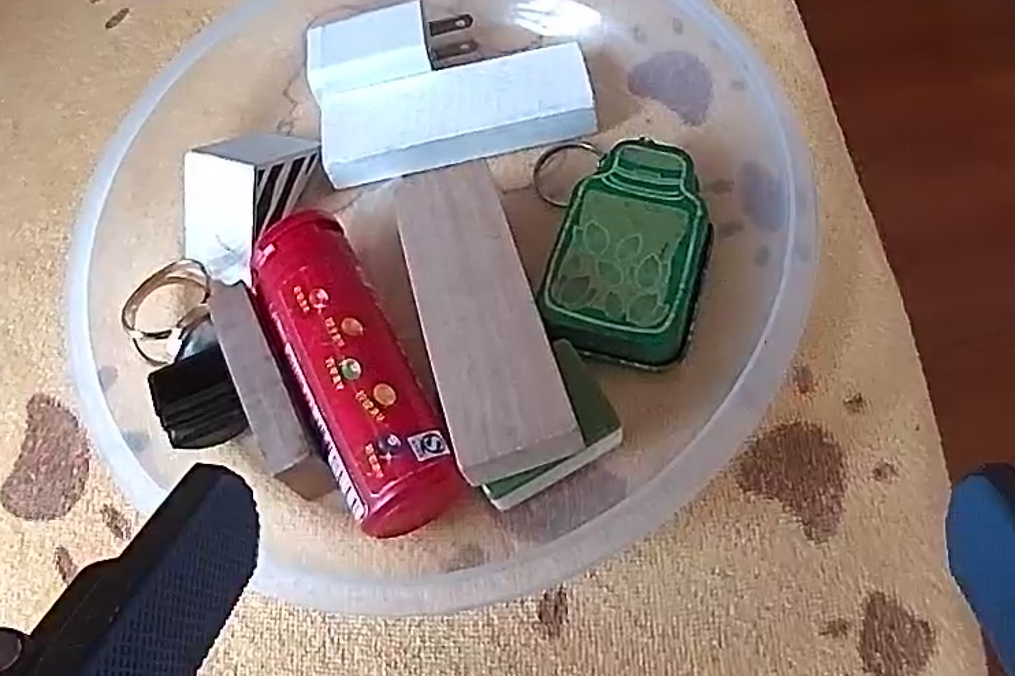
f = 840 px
> Suppose someone exchanges the positions of the green jar-shaped keychain and the red tube; where would the green jar-shaped keychain sit relative to the red tube in the photo, right or left?
A. left B. right
A.
> If a gripper meant to grasp the leftmost of the red tube or the green jar-shaped keychain in the image slipped onto the other one, which did it end up grasping?
A. the green jar-shaped keychain B. the red tube
A.
